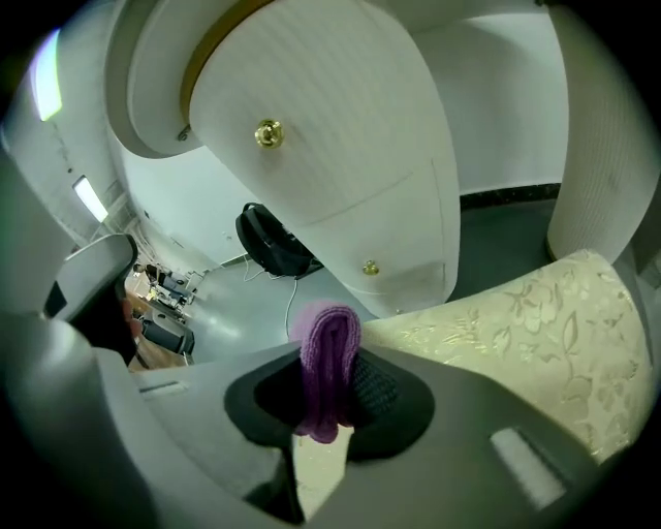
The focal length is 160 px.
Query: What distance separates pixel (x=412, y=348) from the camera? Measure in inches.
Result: Roughly 4 inches
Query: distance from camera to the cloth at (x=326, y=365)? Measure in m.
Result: Roughly 0.08 metres
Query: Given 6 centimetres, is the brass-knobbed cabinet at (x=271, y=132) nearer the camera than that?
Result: Nope
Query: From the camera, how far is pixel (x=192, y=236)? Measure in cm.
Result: Roughly 177 centimetres
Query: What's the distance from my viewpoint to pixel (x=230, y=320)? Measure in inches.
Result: Roughly 48 inches
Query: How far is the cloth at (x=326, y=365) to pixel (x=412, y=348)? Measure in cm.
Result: Roughly 7 centimetres
